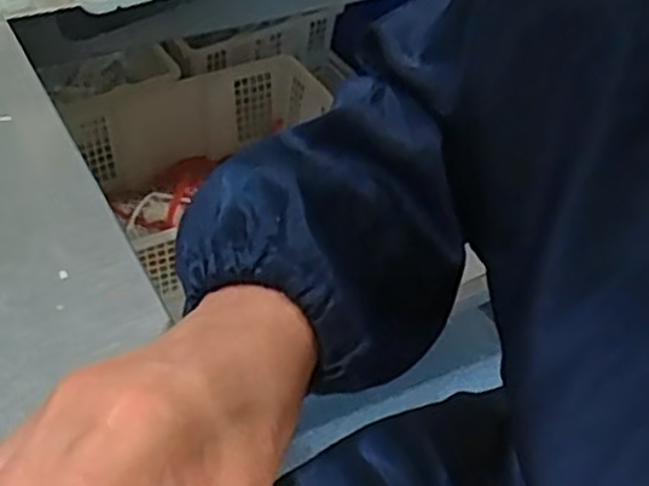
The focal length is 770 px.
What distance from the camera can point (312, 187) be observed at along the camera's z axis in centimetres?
29.9

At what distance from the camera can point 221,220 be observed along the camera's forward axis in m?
0.29

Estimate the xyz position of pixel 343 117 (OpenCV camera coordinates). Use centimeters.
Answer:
(0.8, -5.5, 34.7)

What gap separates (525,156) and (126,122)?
1.15 m

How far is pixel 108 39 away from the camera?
635 millimetres

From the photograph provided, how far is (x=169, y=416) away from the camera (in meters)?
0.21

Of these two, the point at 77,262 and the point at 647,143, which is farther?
the point at 77,262

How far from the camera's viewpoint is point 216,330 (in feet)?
0.84

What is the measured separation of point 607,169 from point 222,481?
0.461ft

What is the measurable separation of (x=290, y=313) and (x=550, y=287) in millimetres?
86

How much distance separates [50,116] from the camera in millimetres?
476

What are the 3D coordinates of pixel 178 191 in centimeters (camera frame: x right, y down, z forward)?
(-25.2, -8.7, 130.8)

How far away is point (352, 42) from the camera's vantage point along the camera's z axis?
1.60 metres

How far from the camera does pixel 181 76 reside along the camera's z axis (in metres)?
1.31

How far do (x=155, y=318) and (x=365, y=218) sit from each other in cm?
12.0

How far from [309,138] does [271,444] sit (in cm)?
16.1

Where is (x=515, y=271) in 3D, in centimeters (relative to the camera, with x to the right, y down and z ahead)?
(6.4, 1.0, 26.8)

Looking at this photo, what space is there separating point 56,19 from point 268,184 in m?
0.39

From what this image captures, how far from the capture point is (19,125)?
1.537ft
